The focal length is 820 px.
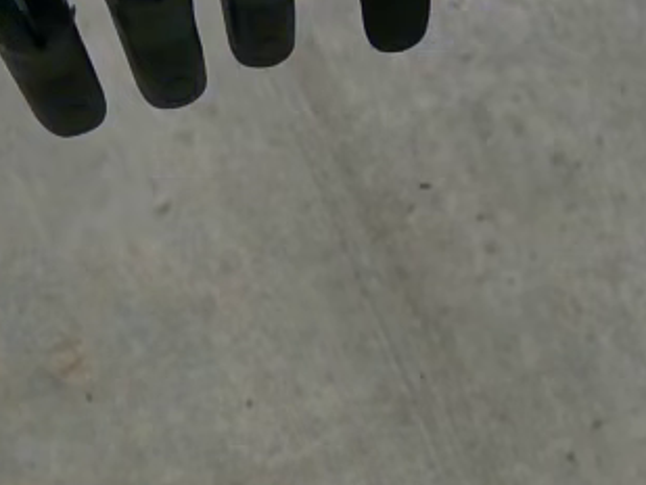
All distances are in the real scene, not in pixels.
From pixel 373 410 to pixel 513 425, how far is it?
126mm

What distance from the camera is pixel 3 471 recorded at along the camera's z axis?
25.10 inches

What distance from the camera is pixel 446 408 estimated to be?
0.69 meters

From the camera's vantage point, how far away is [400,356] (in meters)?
0.69

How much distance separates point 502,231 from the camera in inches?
28.41

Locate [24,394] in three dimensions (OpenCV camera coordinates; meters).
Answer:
(-0.228, 0.118, 0.649)

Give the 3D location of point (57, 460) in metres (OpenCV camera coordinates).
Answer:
(-0.204, 0.169, 0.644)

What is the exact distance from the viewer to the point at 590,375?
71.0 centimetres

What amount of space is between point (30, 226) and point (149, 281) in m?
0.10

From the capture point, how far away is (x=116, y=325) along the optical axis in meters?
0.67

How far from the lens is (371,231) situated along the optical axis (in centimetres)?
70.6

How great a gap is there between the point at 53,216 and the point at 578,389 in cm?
46.1

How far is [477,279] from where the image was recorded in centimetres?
71.1

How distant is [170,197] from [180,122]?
0.203 feet

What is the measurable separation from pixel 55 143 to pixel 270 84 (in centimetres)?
17.7

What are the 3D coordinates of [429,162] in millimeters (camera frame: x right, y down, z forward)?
(94, -69, 723)

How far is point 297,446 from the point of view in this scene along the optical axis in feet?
2.19

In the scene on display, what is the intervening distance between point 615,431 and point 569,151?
0.26 m
